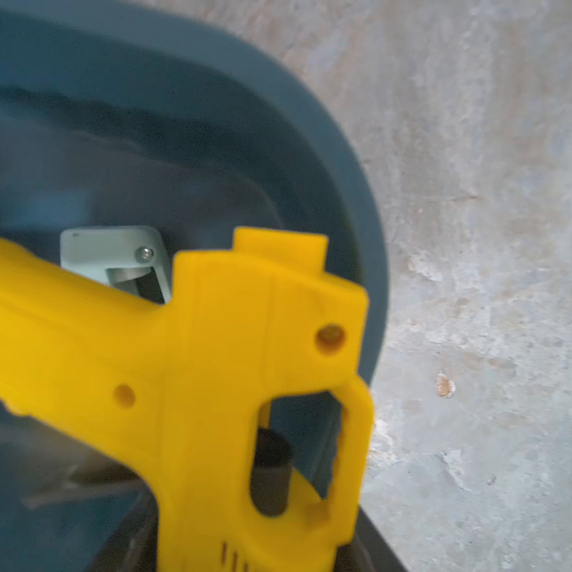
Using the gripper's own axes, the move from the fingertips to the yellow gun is 18 millimeters left, 45 millimeters up and 12 millimeters back.
